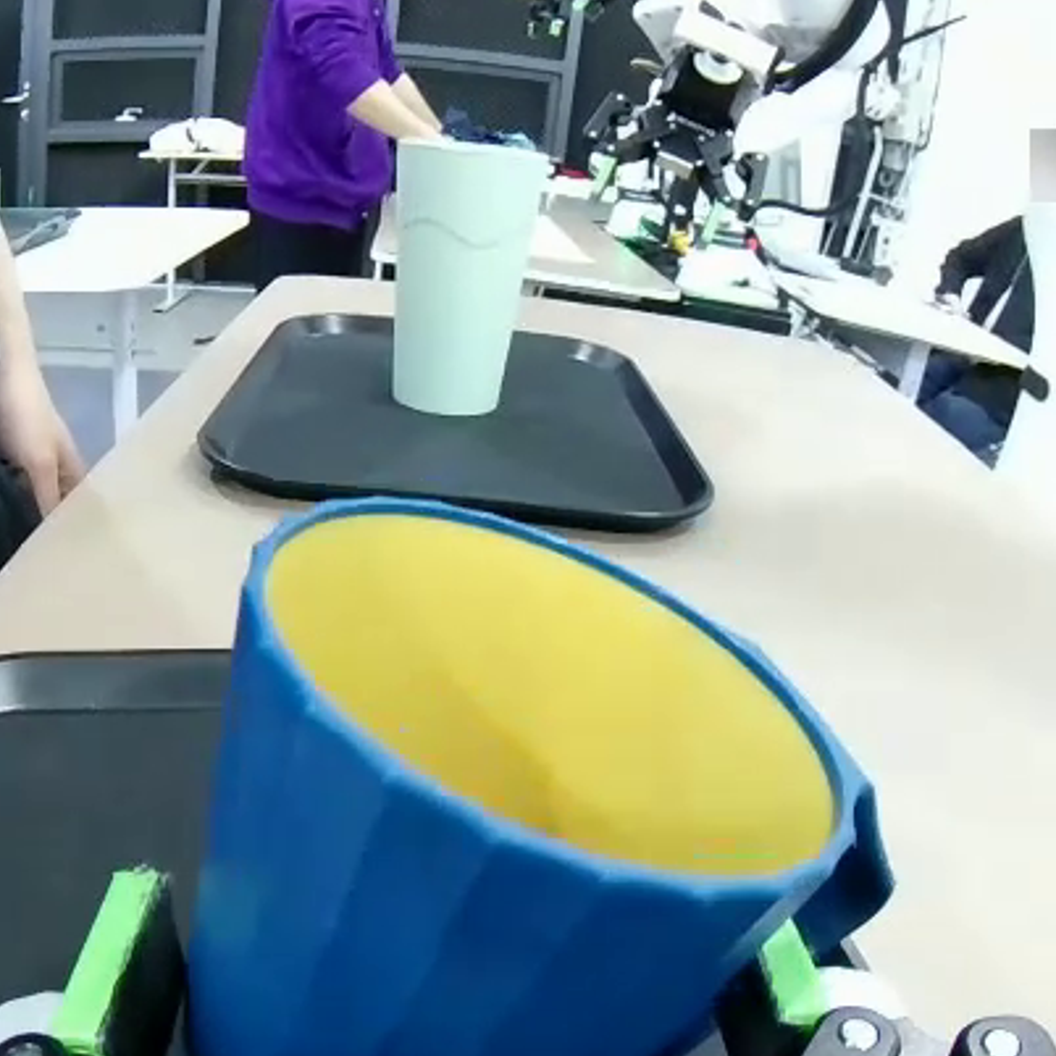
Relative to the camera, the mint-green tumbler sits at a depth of 482 mm.
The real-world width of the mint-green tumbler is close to 71 mm.
